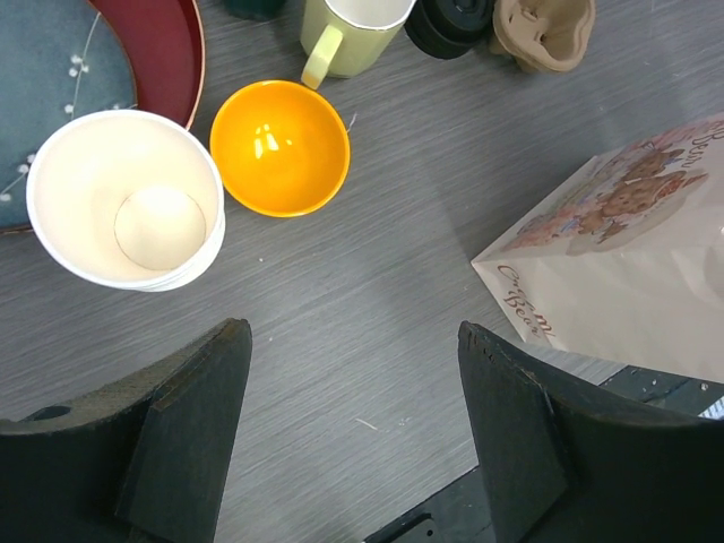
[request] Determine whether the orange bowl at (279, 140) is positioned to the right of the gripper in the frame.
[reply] no
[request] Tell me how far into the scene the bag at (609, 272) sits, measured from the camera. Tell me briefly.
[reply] Roughly 308 mm from the viewpoint.
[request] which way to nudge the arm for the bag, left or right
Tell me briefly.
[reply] Right, that's it.
